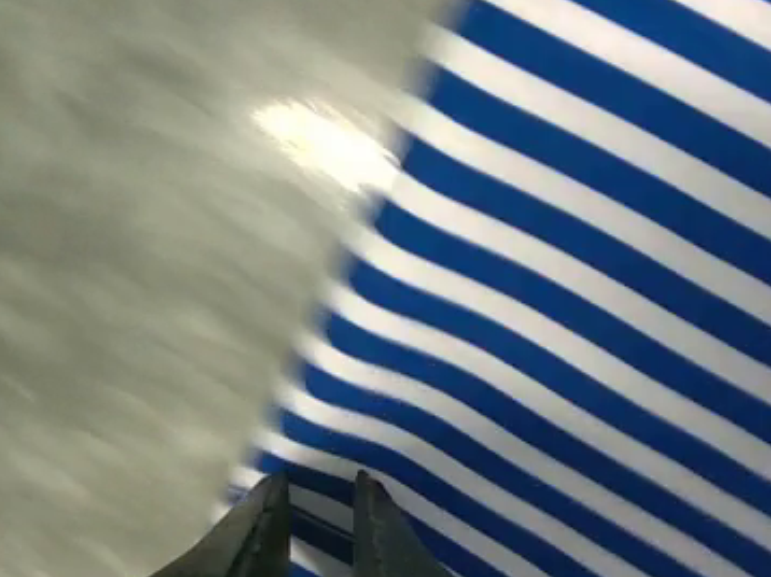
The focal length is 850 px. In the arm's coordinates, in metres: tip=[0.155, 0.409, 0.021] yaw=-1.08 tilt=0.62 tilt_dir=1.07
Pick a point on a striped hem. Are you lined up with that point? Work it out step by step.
Striped hem: at (677, 205)
Spot straight below the gripper: (334, 481)
Offset right in the picture ≈ 0.052 m
Offset up in the picture ≈ 0.054 m
Picture right, in the arm's axes = (cos(yaw), sin(yaw)) = (cos(-1.08), sin(-1.08)) = (0.471, -0.882)
Picture up, in the arm's axes = (-sin(yaw), cos(yaw)) = (0.882, 0.471)
Move = offset right · picture right + offset up · picture up = 0.052 · (0.471, -0.882) + 0.054 · (0.882, 0.471) = (0.072, -0.020) m
Goal = tip + move = (0.155, 0.409) + (0.072, -0.020) = (0.227, 0.389) m
Length of the move = √(0.072² + (-0.020)²) = 0.075 m
Lined up (within 0.02 m)? 0.075 ≥ 0.02, so no
